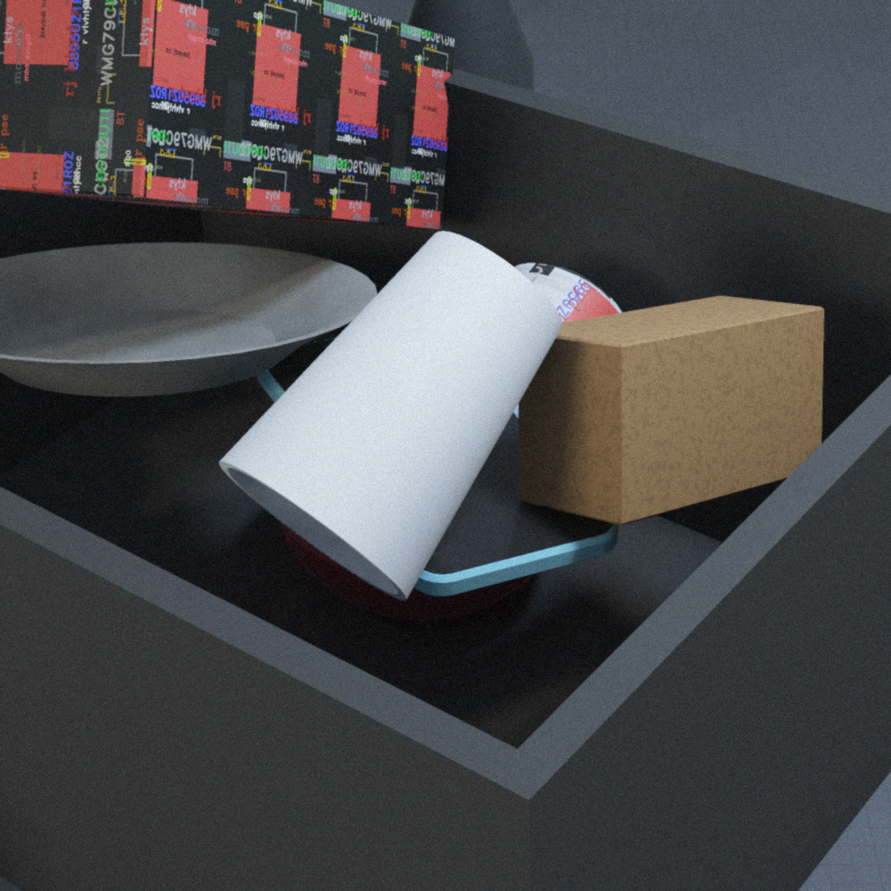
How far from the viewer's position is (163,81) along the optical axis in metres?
0.58

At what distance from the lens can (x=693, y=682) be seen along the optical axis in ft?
1.60

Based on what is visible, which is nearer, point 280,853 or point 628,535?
point 280,853

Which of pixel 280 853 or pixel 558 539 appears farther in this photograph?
pixel 558 539

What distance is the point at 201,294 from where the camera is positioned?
725 mm

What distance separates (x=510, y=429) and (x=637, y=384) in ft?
0.27

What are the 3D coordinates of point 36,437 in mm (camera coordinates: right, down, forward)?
(-178, -3, 832)

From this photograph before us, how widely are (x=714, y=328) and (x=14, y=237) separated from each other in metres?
0.33

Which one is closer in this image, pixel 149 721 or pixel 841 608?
pixel 149 721

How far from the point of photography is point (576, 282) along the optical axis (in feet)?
2.26

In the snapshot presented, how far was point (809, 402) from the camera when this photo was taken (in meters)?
0.63

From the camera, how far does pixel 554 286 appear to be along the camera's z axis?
68.8 cm

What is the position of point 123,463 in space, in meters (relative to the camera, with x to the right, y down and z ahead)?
(-0.139, 0.008, 0.825)

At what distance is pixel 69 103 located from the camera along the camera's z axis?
592 millimetres

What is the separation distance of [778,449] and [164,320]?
23.3cm

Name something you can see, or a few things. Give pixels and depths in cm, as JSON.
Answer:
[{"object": "plate", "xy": [165, 314], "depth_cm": 71.2}]

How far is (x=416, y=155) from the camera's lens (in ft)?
2.38

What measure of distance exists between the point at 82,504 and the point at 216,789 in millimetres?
306
